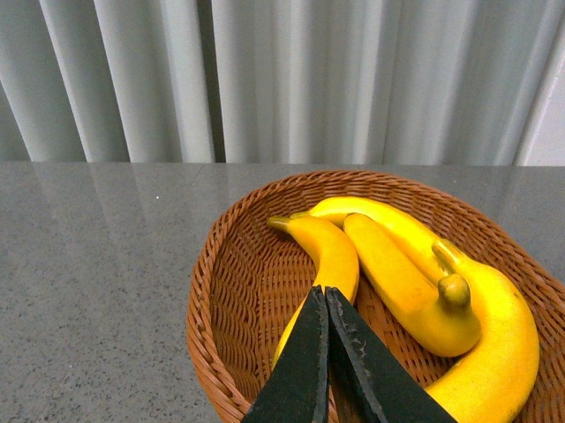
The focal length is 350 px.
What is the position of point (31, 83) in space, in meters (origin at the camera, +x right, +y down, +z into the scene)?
(-0.424, -0.224, 0.586)

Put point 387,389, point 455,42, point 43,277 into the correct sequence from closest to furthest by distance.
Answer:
1. point 387,389
2. point 43,277
3. point 455,42

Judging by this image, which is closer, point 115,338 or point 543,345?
point 543,345

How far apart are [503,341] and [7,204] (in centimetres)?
60.1

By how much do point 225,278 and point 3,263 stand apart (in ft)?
0.884

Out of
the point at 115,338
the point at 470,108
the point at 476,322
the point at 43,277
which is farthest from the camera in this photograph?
the point at 470,108

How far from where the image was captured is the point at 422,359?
25.7cm

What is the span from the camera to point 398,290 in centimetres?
26.8

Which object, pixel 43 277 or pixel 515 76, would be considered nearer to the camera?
pixel 43 277

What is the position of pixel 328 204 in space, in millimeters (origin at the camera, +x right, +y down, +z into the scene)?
(50, -13, 387)

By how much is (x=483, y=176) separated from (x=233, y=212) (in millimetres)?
444

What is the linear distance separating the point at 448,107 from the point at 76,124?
2.087 ft

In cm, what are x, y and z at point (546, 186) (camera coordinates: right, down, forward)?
(40.3, -4.5, 53.4)

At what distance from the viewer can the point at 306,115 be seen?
1.956 feet

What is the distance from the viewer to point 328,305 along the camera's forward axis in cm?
8.7

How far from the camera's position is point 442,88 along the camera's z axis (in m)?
0.573

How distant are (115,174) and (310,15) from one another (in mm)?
397

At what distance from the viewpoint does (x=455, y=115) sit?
0.597 metres

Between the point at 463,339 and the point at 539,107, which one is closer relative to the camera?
the point at 463,339

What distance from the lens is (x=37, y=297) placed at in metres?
0.325

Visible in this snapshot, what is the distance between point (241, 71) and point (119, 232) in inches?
12.52

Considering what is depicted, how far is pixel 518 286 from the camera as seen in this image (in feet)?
0.864

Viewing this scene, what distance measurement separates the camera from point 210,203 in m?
0.488
